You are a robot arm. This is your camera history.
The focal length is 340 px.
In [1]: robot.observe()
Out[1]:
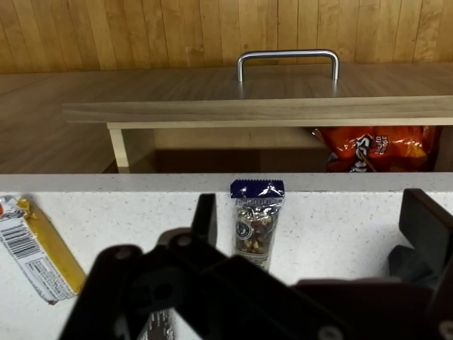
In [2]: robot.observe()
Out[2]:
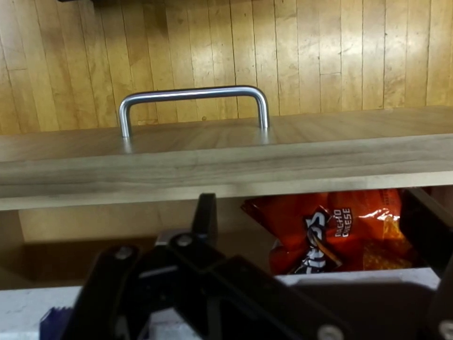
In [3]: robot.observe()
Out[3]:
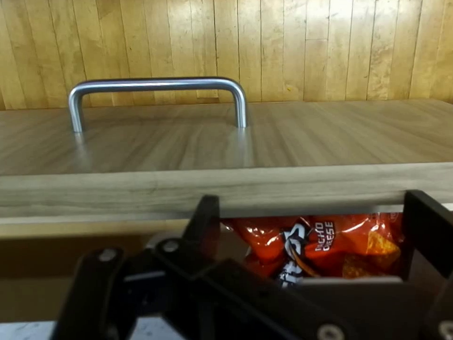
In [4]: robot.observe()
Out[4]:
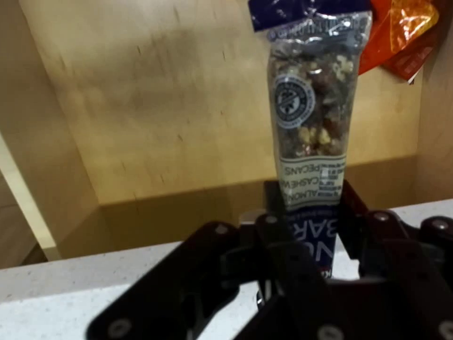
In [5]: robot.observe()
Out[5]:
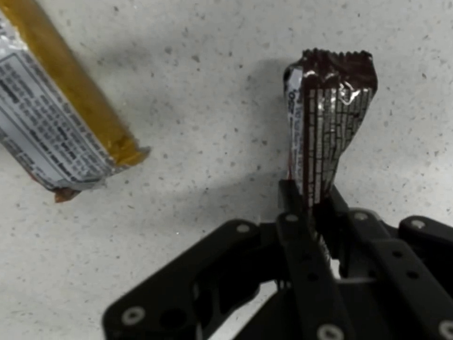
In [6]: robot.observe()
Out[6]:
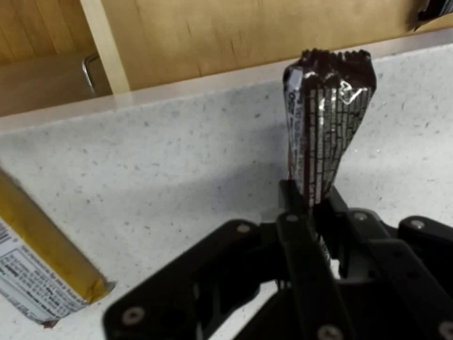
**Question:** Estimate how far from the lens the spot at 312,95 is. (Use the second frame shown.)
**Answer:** approx. 94.5 cm

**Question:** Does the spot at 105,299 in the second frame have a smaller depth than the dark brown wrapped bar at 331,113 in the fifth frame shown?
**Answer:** yep

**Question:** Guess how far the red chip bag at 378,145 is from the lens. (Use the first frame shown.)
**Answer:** approx. 36.3 cm

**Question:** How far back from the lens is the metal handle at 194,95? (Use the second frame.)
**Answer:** approx. 24.8 cm

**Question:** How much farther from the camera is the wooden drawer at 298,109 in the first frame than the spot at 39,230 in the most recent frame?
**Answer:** 11.1 cm

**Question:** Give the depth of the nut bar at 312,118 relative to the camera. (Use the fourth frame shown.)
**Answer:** approx. 13.1 cm

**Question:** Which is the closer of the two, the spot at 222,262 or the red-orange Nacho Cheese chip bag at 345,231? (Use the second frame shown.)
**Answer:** the spot at 222,262

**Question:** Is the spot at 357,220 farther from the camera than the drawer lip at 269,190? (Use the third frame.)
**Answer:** yep

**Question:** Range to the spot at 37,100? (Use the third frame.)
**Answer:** approx. 95.3 cm

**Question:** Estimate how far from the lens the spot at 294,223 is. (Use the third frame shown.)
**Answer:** approx. 22.0 cm

